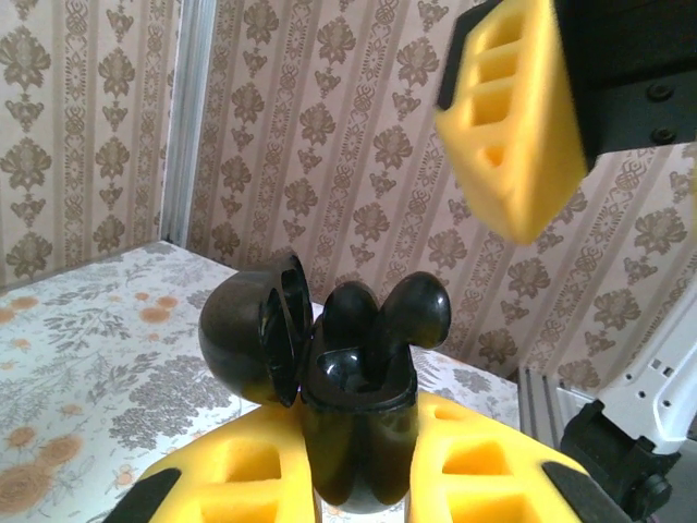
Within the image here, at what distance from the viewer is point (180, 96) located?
779mm

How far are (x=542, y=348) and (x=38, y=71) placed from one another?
2.792ft

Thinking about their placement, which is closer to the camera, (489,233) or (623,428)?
(623,428)

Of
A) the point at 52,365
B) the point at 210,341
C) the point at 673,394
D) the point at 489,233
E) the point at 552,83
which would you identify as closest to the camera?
the point at 210,341

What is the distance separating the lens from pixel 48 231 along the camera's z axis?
63.8 cm

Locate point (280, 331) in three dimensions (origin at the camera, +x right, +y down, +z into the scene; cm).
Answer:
(-1.3, 1.3, 7.7)

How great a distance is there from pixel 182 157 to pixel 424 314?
84.8 centimetres

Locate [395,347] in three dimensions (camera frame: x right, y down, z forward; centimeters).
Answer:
(0.8, 1.6, 8.0)

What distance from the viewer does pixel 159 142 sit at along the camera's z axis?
0.787 m

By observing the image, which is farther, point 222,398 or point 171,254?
point 171,254

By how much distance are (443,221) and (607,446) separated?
0.412m

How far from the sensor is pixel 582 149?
0.430 ft

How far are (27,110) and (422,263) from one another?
2.020ft

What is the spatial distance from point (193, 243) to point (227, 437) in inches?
35.11

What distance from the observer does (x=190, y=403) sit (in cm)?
47.5

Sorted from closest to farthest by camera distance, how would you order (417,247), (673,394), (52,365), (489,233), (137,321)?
(673,394) → (52,365) → (137,321) → (489,233) → (417,247)

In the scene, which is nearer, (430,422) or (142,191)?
(430,422)

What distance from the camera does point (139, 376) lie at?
1.613ft

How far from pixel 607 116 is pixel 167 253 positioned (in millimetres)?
785

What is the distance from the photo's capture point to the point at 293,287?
3.76 inches

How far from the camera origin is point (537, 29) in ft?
0.327

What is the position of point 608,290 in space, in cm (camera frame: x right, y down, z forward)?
(40.3, 4.4, 66.2)

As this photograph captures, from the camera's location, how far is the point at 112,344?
0.528m
